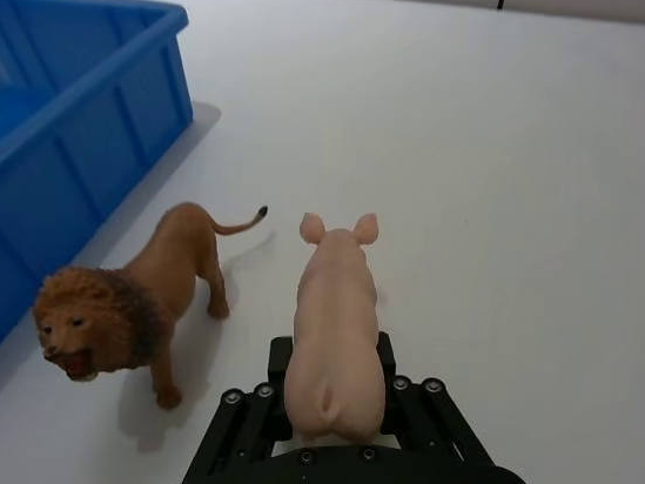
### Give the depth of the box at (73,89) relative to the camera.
20.6 centimetres

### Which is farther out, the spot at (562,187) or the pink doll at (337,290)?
The spot at (562,187)

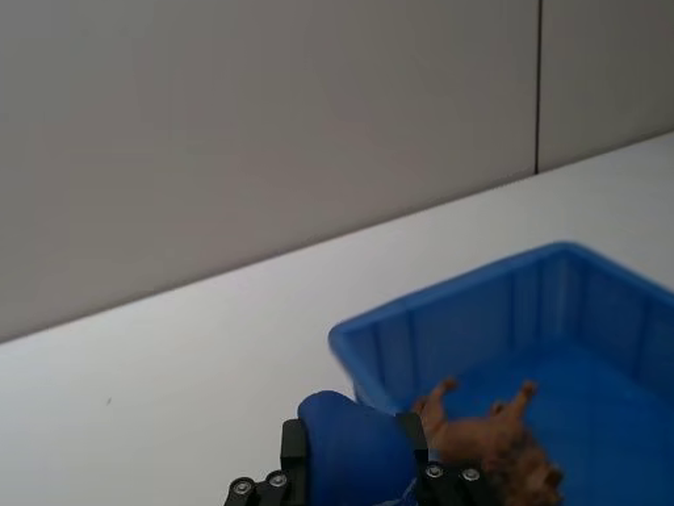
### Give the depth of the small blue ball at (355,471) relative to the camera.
14.6 centimetres

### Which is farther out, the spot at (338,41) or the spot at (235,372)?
The spot at (338,41)

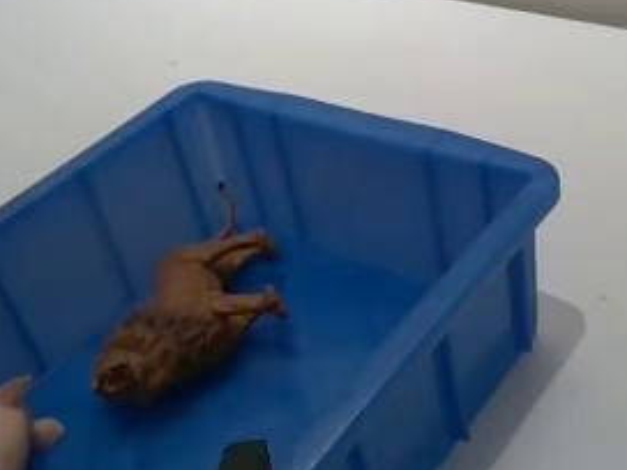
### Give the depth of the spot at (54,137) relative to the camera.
53.1 centimetres

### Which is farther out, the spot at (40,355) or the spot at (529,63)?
The spot at (529,63)

